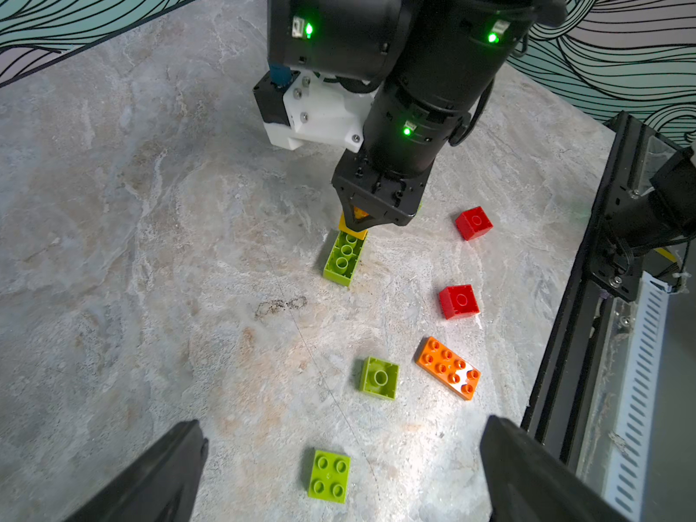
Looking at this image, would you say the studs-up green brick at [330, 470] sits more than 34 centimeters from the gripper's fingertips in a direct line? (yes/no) No.
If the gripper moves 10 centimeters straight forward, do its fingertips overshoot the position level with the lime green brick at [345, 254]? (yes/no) No.
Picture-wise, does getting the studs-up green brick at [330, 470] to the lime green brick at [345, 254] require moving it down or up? Up.
